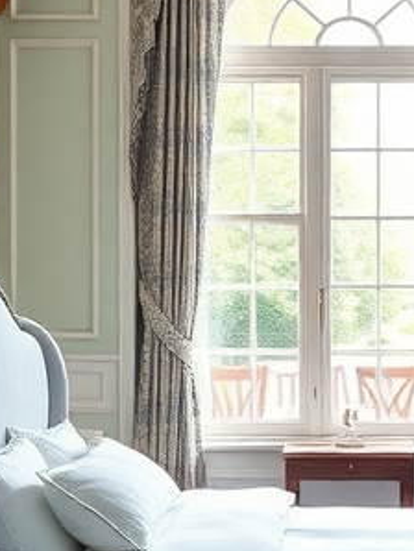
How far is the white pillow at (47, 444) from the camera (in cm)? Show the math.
Endpoints: (8, 442), (81, 434)
Real size ≈ 21.4 cm
Size in pixels = √((81 - 8)² + (442 - 434)²) = 73 px
Focal length ≈ 1440 px
Depth = focal length × real size / size in pixels = 1440 × 21.4 / 73 = 422.1 cm
